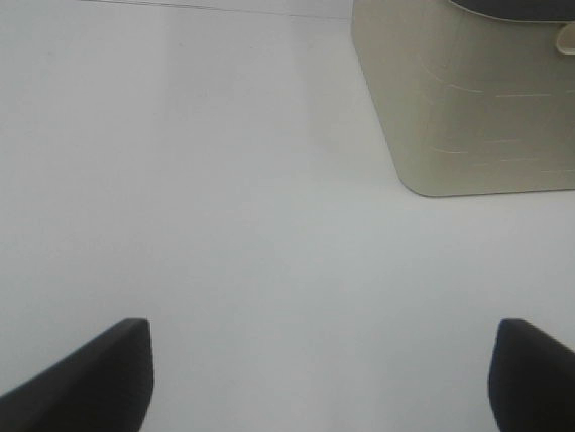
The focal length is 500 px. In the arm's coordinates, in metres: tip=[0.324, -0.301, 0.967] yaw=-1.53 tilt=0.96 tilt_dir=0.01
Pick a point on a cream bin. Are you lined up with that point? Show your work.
Cream bin: pixel (493, 100)
Going straight down, the gripper lands: below the image
Error right in the image ~ 0.140 m
Error up in the image ~ 0.250 m
Image right, in the arm's axes = (cos(yaw), sin(yaw)) = (cos(-1.53), sin(-1.53)) = (0.041, -0.999)
Image up, in the arm's axes = (-sin(yaw), cos(yaw)) = (0.999, 0.041)
Move = error right * image right + error up * image up = 0.140 * (0.041, -0.999) + 0.250 * (0.999, 0.041) = (0.255, -0.130) m
Target = tip + move = (0.324, -0.301) + (0.255, -0.130) = (0.579, -0.431) m
Distance to move = sqrt(0.255**2 + (-0.130)**2) = 0.286 m
Lined up (within 0.02 m)? 0.286 >= 0.02, so no
